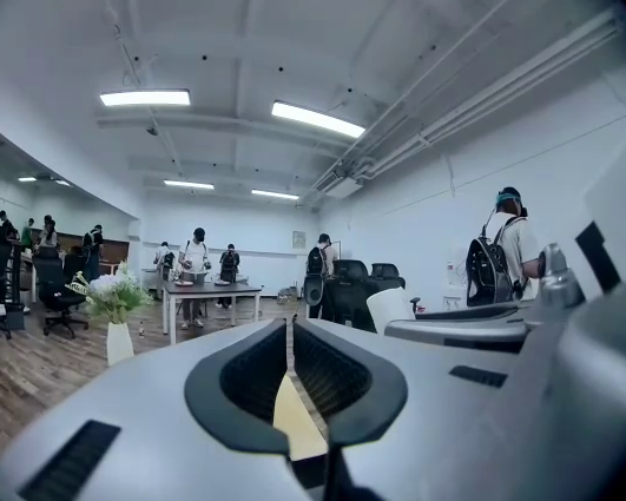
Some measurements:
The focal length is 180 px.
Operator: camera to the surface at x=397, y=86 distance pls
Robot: 1.27m
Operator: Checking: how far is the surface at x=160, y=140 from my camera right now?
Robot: 1.63m
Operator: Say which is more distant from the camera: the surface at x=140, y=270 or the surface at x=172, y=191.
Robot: the surface at x=172, y=191
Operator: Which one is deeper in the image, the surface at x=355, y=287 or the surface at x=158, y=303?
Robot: the surface at x=158, y=303
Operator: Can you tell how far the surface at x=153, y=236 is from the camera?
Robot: 2.63m
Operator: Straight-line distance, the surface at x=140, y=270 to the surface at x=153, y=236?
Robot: 0.71m
